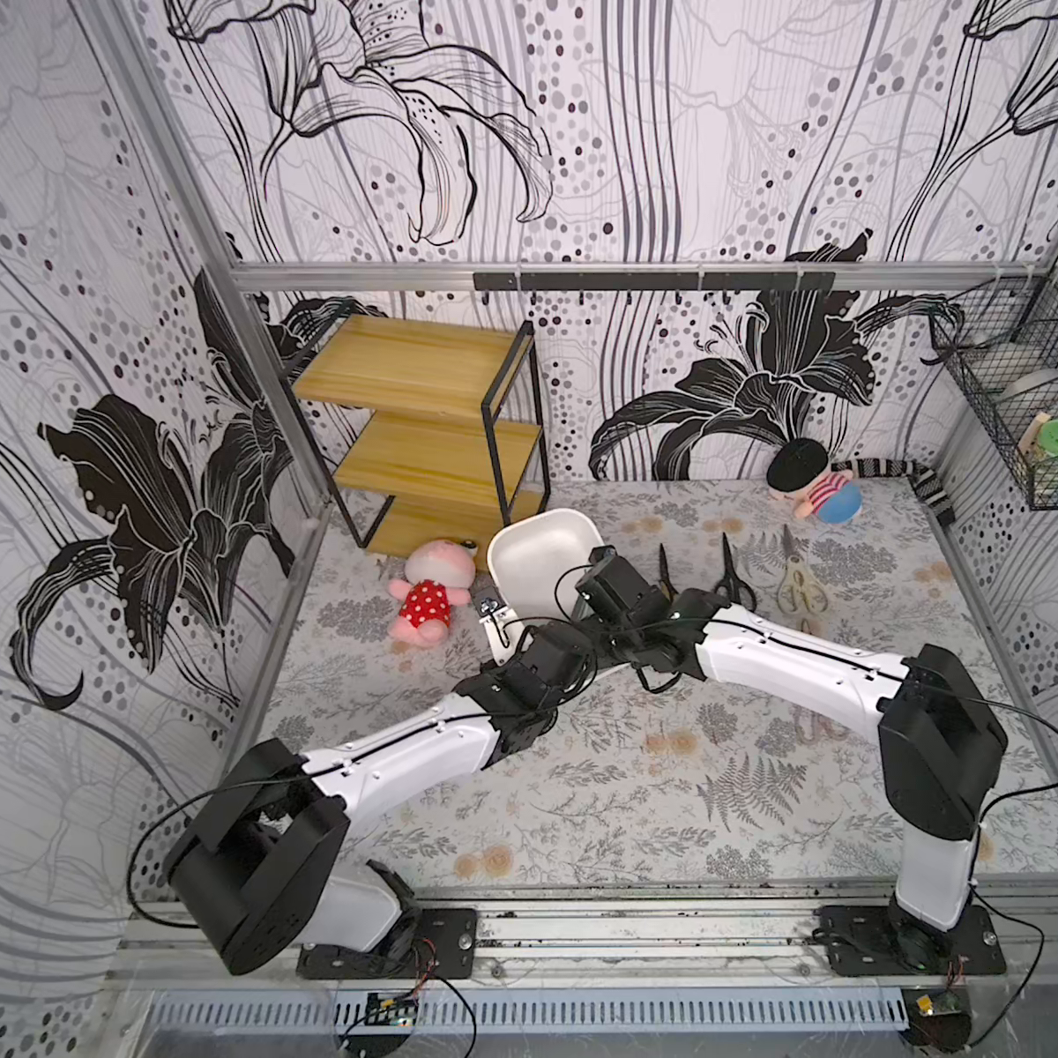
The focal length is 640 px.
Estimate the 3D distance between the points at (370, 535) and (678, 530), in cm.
55.4
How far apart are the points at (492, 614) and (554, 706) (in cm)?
13.4
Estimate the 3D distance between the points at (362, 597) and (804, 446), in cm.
81.7
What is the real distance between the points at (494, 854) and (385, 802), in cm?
36.6
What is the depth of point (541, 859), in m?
0.820
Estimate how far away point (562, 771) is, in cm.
88.8
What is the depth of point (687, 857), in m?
0.816
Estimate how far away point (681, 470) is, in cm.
125.6
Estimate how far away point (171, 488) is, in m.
0.839
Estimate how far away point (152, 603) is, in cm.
81.0
